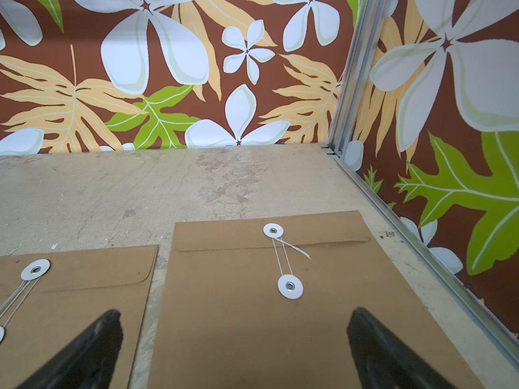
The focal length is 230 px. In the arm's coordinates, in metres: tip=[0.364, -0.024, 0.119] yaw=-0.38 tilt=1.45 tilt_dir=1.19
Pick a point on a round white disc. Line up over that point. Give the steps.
Round white disc: pixel (36, 268)
Going straight down, the gripper lands: below the picture
Gap right in the picture ≈ -0.204 m
Gap up in the picture ≈ 0.104 m
Picture right, in the arm's axes = (cos(yaw), sin(yaw)) = (cos(-0.38), sin(-0.38)) = (0.929, -0.371)
Picture up, in the arm's axes = (-sin(yaw), cos(yaw)) = (0.371, 0.929)
Move = gap right · picture right + gap up · picture up = -0.204 · (0.929, -0.371) + 0.104 · (0.371, 0.929) = (-0.151, 0.172) m
Goal = tip + move = (0.364, -0.024) + (-0.151, 0.172) = (0.213, 0.148) m
Length of the move = √((-0.151)² + 0.172²) = 0.229 m
Lined up before the move (within 0.02 m)? 0.229 ≥ 0.02, so no
